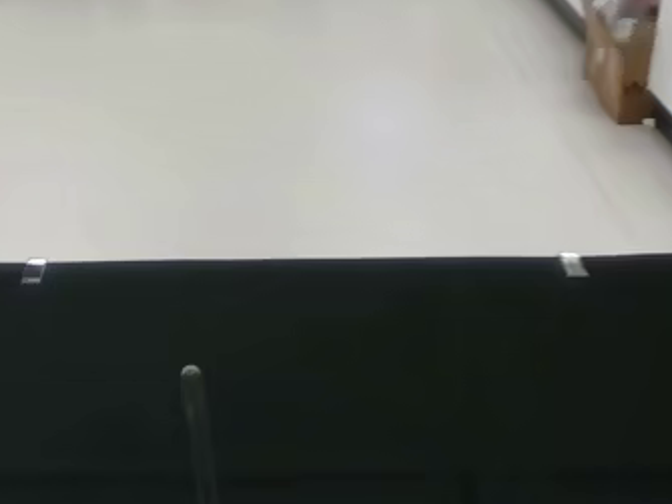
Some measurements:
Give the 3D distance separating the point at (47, 290) and the point at (139, 320). Give it in feet. Answer in a sentence. A string stretched from the point at (47, 290) to the point at (139, 320) would measure 0.3 ft.
Range to the point at (189, 55) in feet? Answer in a sentence. From the viewpoint of this photo, the point at (189, 55) is 13.4 ft away.
I need to know: is the point at (193, 49) over 10 ft from the camera? (yes/no) Yes
Say which is nearer to the lens: the point at (139, 320) or the point at (255, 193). Answer in a sentence. Between the point at (139, 320) and the point at (255, 193), the one that comes first in depth is the point at (139, 320).
From where this photo was taken, how far away is the point at (47, 290) in feet? Answer in a sentence. Measured from the camera, the point at (47, 290) is 3.5 ft away.
